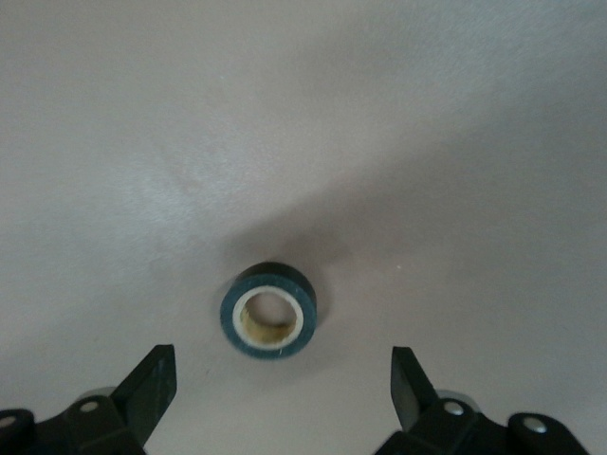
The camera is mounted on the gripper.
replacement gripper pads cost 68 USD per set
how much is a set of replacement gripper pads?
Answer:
A set of replacement gripper pads costs 68 USD.
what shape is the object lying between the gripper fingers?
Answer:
A round ring
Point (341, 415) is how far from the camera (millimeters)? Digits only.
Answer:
230
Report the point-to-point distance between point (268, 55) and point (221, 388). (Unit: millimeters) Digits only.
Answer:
193
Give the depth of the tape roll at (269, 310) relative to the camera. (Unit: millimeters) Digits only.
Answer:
212
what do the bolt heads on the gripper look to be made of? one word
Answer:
Metal
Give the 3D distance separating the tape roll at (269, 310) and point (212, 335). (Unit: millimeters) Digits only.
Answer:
39
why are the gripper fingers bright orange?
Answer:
They aren't orange, the gripper fingers are black.
